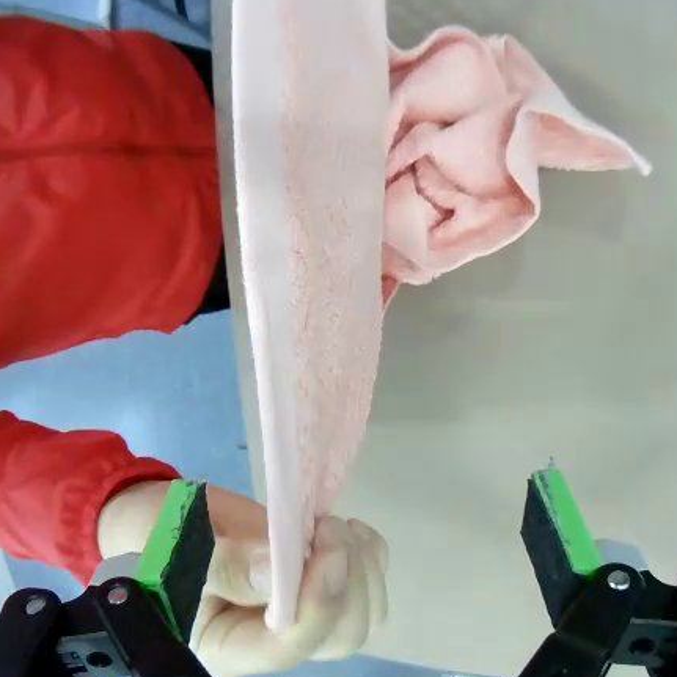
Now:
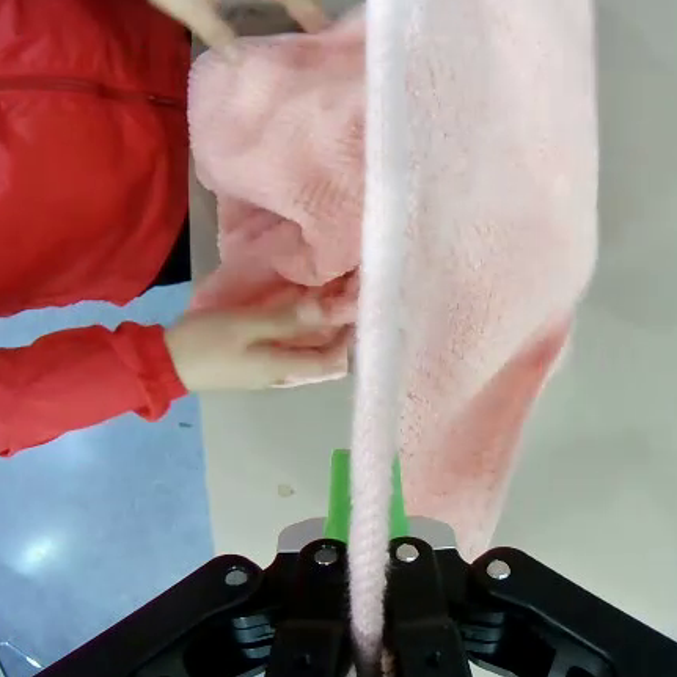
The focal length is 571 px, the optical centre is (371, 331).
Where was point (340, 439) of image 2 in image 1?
hidden
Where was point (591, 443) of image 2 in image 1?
[591, 426]
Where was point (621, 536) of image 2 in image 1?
[630, 513]
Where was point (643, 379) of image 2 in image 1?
[632, 362]
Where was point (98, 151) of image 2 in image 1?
[130, 203]
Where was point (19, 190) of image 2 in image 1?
[65, 242]
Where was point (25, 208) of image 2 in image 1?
[72, 256]
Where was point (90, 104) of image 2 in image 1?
[119, 163]
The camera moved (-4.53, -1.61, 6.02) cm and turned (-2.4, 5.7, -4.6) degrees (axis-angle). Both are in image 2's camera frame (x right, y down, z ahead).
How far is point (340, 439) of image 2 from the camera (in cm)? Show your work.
Match in image 1: hidden, so can't triangulate
Depth ≈ 56.1 cm
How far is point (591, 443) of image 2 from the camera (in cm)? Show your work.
Match in image 1: (591, 426)
Lens distortion: too large to triangulate
Depth ≈ 48.5 cm
